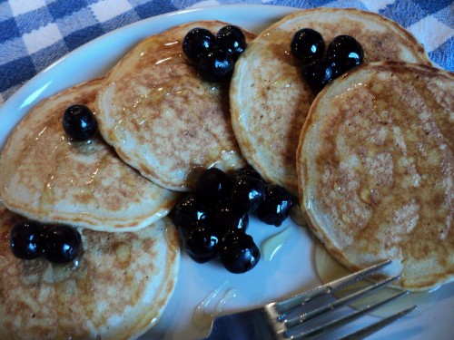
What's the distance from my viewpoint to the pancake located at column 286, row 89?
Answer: 29.2 cm.
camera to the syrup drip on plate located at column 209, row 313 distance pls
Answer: 26.3 cm.
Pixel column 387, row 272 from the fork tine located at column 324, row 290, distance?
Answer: 2.6 cm.
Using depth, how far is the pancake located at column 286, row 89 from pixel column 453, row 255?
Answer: 9.7 cm.
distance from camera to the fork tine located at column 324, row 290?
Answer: 25.9 cm.
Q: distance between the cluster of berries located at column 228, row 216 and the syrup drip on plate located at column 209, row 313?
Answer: 3.8 cm.
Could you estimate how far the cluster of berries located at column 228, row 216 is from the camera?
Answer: 26.8 cm.
